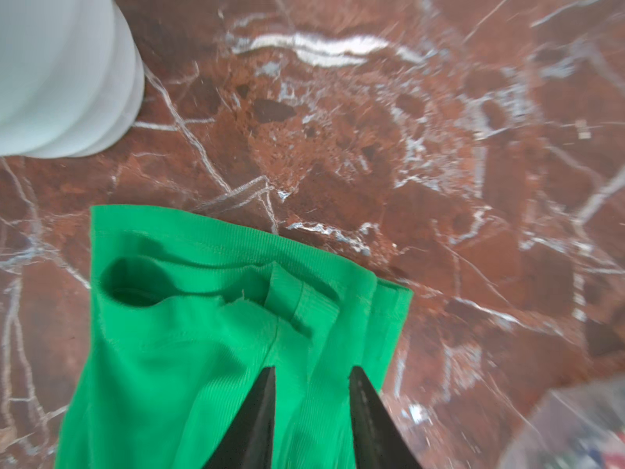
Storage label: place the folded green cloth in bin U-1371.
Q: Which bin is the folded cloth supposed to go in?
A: Bin U-1371
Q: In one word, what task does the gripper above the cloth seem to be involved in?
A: Folding
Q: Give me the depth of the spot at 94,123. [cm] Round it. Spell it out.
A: Fourteen centimetres.
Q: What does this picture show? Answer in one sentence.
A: Two dark gripper fingers reach toward a crumpled green cloth lying on a shiny brown stone surface.
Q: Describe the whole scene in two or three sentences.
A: A rumpled green cloth lies on a polished reddish-brown surface with pale veins, with two dark gripper tips over it at the bottom edge. A white, ridged, rounded object sits in the upper left corner, and something clear and shiny is partly visible at the lower right. Bright reflections of lights show on the glossy surface.
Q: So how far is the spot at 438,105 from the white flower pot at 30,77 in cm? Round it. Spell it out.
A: Twenty centimetres.
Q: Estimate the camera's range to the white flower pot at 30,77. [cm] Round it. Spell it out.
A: Ten centimetres.
